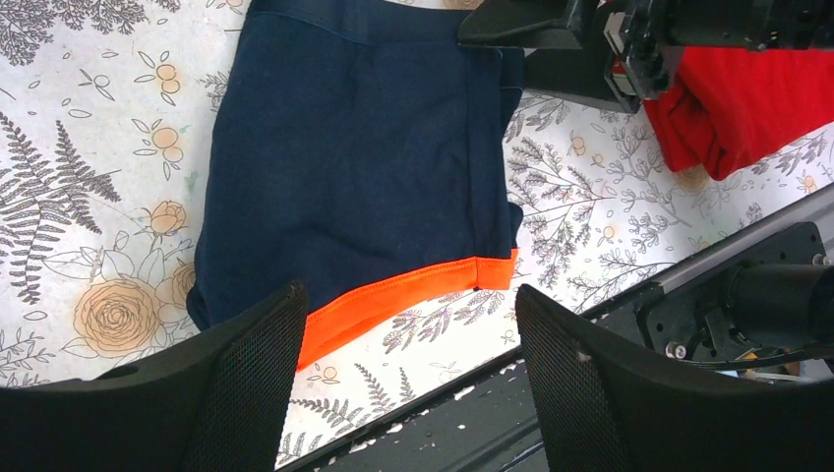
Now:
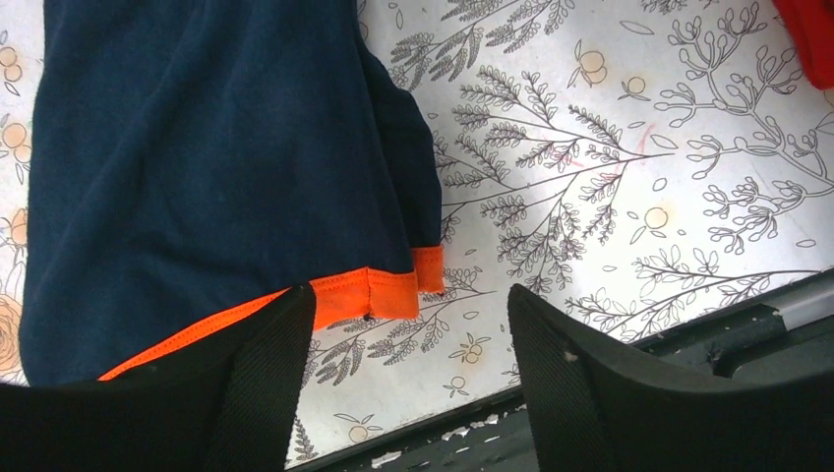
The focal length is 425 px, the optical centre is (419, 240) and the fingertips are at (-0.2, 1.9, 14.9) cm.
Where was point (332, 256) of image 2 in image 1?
[449, 248]
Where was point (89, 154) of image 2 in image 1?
[274, 161]
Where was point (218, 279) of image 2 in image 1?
[367, 259]
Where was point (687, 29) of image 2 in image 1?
[619, 133]
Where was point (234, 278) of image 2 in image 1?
[378, 260]
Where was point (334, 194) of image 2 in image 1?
[453, 206]
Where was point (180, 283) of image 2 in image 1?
[342, 259]
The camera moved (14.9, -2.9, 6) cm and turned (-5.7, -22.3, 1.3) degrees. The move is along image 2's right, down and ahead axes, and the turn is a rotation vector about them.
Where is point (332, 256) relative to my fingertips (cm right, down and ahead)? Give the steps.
Match in image 1: (449, 248)
Lens distortion: small
Corrected for the turn = (449, 248) rotated by (5.7, 22.3, -1.3) degrees = (630, 201)
Shift in x = 630 - 332 = 298 px
Pixels from centre = 630 - 419 = 211 px
Depth = (focal length · move right - pixels from centre · move ahead) / shift = (425 · 14.9 - 211 · 6) / 298 = (6332.5 - 1266) / 298 = 5066.5 / 298 = 17.0 cm
Right of the camera = (x - centre x) · depth / focal length = (332 - 419) · 17.0 / 425 = -3.5 cm
Down from the camera = (y - centre y) · depth / focal length = (256 - 240) · 17.0 / 425 = 0.6 cm
Offset = (right, down, depth) - fingertips = (-3.5, 0.6, 17.0) - (-0.2, 1.9, 14.9) = (-3.3, -1.3, 2.1) cm
Between the fingers? no
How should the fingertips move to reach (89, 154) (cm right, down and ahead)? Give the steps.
Match in image 1: (274, 161)
Lens distortion: small
Corrected for the turn = (274, 161) rotated by (5.7, 22.3, -1.3) degrees = (441, 123)
Shift in x = 441 - 89 = 352 px
Pixels from centre = 441 - 419 = 22 px
Depth = (focal length · move right - pixels from centre · move ahead) / shift = (425 · 14.9 - 22 · 6) / 352 = (6332.5 - 132) / 352 = 6200.5 / 352 = 17.6 cm
Right of the camera ≈ -13.9 cm
Down from the camera ≈ -3.6 cm
Offset = (right, down, depth) - fingertips = (-13.9, -3.6, 17.6) - (-0.2, 1.9, 14.9) = (-13.7, -5.5, 2.7) cm
Between the fingers? no
